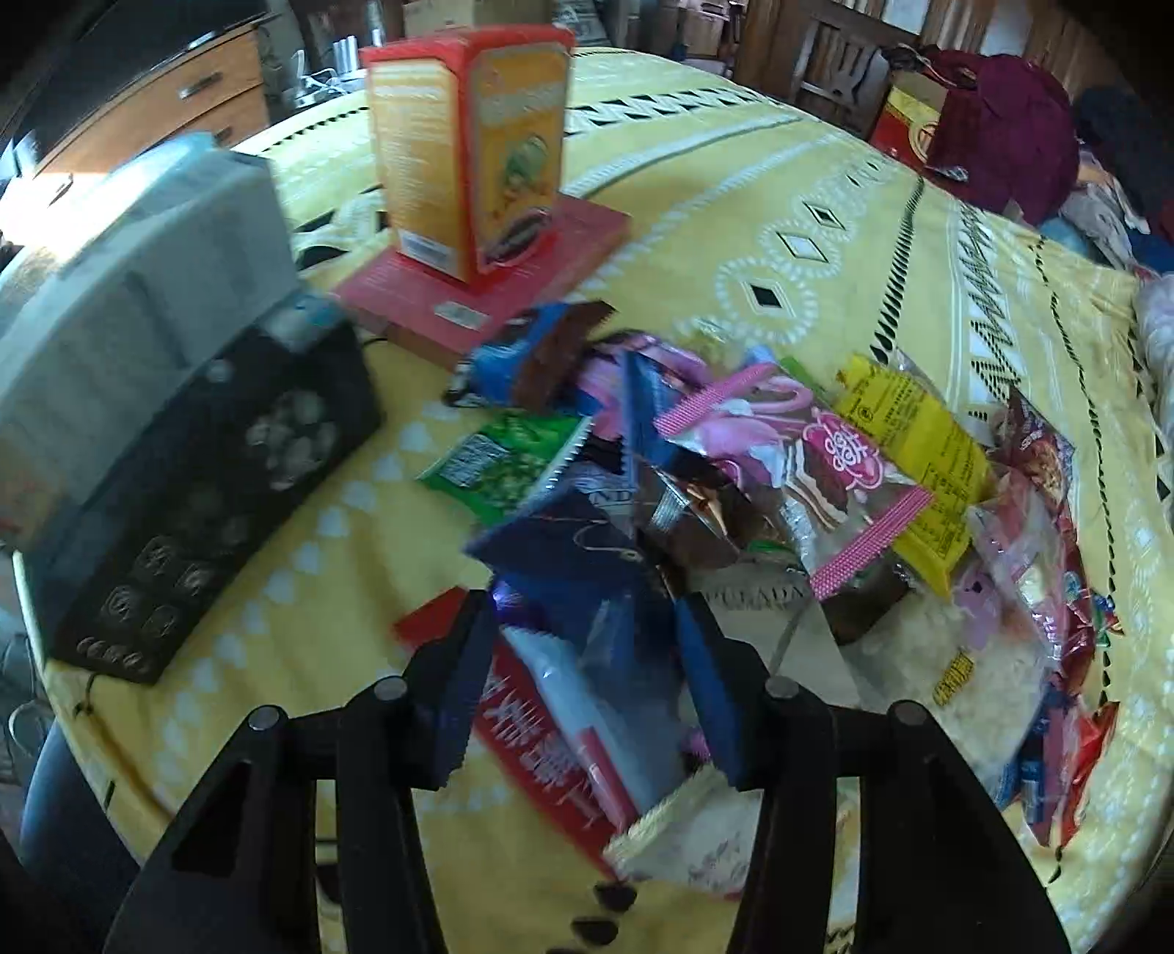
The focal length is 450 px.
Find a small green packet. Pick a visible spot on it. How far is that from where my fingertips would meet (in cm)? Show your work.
Where the fingertips would meet: at (590, 612), depth ≈ 12.9 cm
Small green packet: at (515, 459), depth ≈ 16.4 cm
Ahead = object depth − fingertip depth = 16.4 − 12.9 = 3.5 cm
Right of the fingertips ≈ -2.7 cm
Down from the fingertips ≈ -4.7 cm
Distance = √(ahead² + right² + down²) = √(3.5² + (-2.7)² + (-4.7)²) = 6.5 cm
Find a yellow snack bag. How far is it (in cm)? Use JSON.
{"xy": [919, 435], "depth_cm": 13.6}
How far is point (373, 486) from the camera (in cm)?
18.2
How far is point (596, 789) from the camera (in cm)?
12.6
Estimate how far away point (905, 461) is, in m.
0.13
